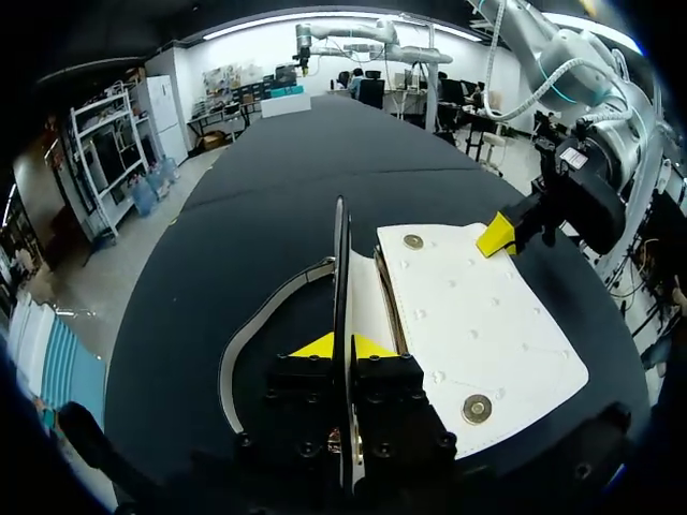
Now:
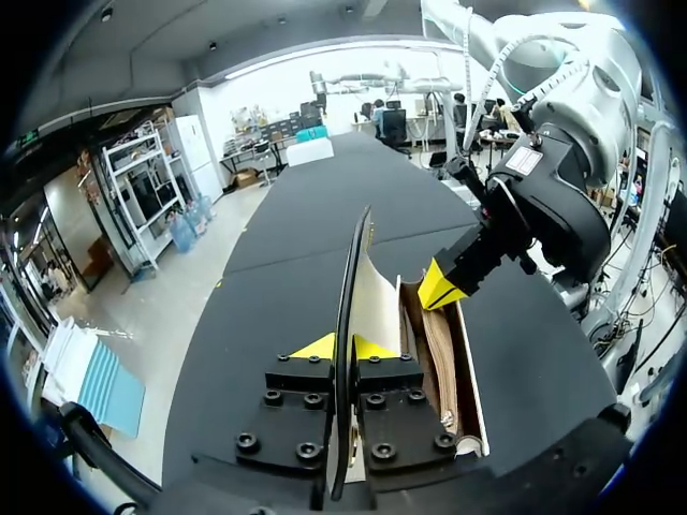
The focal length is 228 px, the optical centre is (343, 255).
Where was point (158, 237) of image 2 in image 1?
[119, 203]
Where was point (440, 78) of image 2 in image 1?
[430, 49]
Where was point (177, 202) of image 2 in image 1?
[141, 164]
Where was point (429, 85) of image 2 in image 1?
[418, 53]
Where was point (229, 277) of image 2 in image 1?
[186, 211]
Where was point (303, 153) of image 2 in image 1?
[278, 106]
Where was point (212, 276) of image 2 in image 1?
hidden
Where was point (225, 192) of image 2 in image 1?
[190, 155]
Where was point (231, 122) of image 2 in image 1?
[203, 84]
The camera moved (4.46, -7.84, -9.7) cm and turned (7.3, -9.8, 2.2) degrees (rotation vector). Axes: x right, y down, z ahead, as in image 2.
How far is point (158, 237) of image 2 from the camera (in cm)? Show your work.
Same point in image 1: (119, 203)
Lens distortion: too large to triangulate
Depth: about 286.3 cm
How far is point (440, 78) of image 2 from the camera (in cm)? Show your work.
Same point in image 1: (430, 49)
Lens distortion: too large to triangulate
Depth: about 132.6 cm
